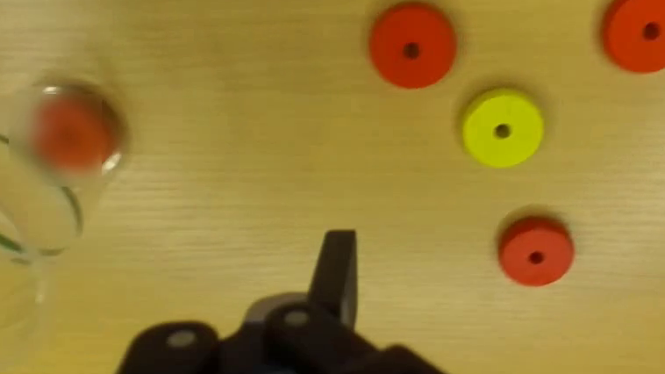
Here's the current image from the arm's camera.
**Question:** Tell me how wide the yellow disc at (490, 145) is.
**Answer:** approx. 36 millimeters

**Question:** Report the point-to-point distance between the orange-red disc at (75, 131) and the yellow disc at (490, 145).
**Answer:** approx. 185 millimeters

